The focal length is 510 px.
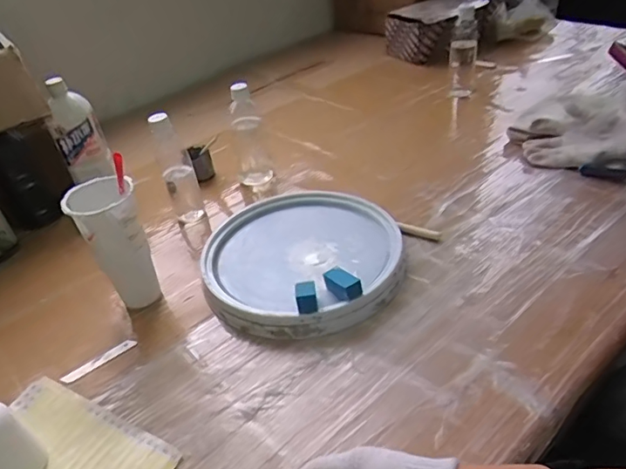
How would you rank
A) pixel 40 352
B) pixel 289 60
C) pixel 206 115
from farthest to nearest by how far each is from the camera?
pixel 289 60, pixel 206 115, pixel 40 352

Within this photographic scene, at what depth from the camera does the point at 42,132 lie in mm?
970

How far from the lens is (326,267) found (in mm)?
740

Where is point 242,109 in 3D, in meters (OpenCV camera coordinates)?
(-0.130, -0.230, 0.959)

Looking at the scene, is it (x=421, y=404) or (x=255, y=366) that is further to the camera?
(x=255, y=366)

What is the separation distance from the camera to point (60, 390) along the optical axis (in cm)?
61.8

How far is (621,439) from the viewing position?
1.955 ft

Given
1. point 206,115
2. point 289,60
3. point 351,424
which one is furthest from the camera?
point 289,60

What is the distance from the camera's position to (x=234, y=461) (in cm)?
52.3

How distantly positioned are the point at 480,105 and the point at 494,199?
1.726ft

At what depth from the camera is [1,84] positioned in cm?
87.9

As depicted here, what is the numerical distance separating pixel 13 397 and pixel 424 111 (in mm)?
1127

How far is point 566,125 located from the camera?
3.323 ft

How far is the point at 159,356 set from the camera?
0.658m

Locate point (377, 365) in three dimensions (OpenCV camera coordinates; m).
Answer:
(0.078, 0.159, 0.609)

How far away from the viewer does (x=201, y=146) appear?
1.044 m

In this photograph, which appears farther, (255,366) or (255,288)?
(255,288)

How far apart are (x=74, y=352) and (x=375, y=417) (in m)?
0.414

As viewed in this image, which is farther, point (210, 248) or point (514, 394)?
point (210, 248)

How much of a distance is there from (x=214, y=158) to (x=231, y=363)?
20.82 inches

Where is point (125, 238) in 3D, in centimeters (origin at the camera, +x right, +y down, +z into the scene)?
(-24.4, 0.6, 66.2)

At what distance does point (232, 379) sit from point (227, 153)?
0.544m

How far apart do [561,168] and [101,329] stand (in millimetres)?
842
